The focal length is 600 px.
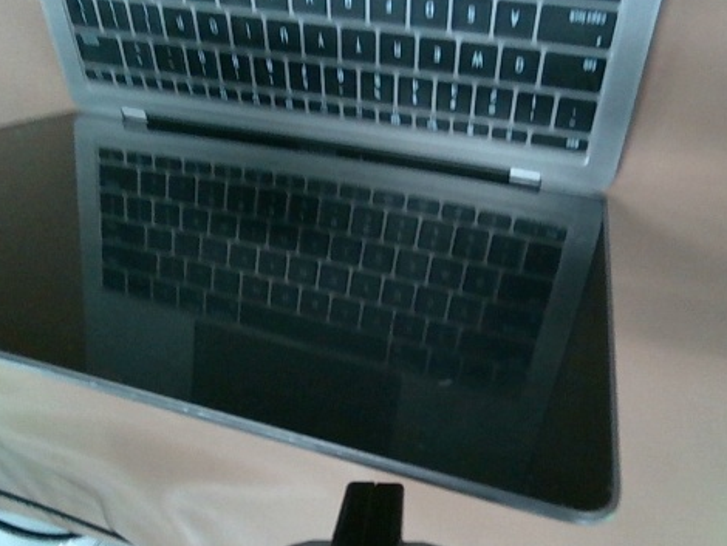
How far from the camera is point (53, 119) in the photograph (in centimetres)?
34.7

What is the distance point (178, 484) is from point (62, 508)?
0.196 m

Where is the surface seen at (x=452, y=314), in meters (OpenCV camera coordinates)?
(0.030, 0.014, 0.199)

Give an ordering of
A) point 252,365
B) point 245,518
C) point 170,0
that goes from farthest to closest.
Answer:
point 245,518 > point 170,0 > point 252,365

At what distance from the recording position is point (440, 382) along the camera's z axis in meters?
0.169

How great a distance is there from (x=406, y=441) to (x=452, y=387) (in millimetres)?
25

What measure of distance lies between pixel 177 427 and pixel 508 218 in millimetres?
372

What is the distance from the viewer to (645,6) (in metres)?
0.237

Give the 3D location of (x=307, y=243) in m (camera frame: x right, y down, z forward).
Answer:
(-0.022, -0.011, 0.239)

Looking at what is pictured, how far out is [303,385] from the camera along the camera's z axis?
0.168 metres

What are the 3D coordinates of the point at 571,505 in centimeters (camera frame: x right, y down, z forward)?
(4.7, 5.3, 12.9)

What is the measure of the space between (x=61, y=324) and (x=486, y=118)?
0.198 m

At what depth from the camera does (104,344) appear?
0.181 m

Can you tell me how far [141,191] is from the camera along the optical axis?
0.275 meters

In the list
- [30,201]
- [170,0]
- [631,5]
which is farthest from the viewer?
[170,0]

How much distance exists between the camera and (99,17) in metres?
0.324

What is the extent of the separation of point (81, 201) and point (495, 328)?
0.182 metres

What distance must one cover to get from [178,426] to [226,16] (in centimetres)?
34.5

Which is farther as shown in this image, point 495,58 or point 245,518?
point 245,518

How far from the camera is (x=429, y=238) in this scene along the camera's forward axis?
0.805 feet

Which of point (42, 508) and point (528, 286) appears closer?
point (528, 286)

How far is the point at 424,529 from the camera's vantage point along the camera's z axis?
0.489m

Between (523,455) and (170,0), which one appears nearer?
(523,455)
